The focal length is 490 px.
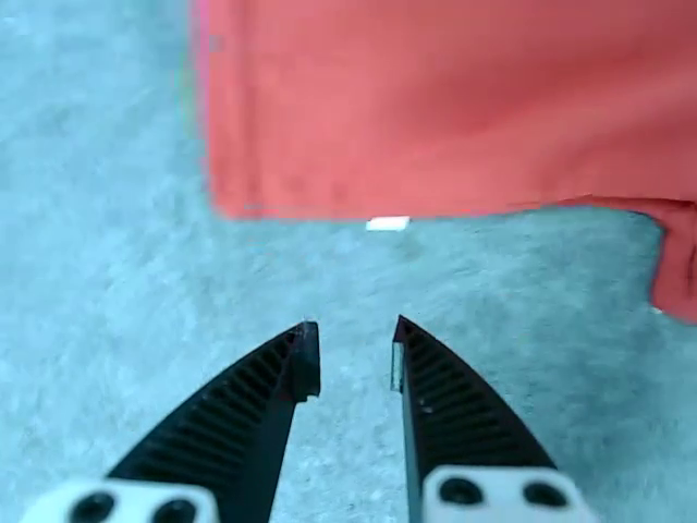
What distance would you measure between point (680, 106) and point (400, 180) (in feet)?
0.360

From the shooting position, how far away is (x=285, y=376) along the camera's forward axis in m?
0.112

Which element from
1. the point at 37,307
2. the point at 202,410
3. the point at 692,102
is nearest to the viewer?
the point at 202,410

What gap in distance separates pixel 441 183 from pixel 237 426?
139mm

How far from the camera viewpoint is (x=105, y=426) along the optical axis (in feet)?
0.816

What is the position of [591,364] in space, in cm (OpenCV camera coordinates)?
(11.9, 5.0, 23.1)

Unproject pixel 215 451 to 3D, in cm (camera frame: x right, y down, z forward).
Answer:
(-2.1, 3.4, 8.6)

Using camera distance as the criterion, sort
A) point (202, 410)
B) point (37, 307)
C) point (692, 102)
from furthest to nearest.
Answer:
point (37, 307) > point (692, 102) > point (202, 410)

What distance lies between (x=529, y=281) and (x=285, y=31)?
0.144 m

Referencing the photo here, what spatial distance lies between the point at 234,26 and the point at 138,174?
70mm

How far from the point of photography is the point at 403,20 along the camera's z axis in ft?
0.592

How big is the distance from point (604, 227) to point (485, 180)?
55 millimetres

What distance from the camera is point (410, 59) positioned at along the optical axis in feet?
0.608

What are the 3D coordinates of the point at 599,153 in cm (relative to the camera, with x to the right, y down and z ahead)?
(10.4, -4.0, 19.6)

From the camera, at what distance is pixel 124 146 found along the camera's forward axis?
200 millimetres

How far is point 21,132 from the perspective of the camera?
19.9 centimetres

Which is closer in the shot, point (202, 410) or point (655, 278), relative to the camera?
point (202, 410)

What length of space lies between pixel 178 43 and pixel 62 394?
174 mm

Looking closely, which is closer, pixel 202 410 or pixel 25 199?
pixel 202 410

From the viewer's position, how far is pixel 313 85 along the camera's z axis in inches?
7.46

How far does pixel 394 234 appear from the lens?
0.211 meters

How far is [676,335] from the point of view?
22.4cm
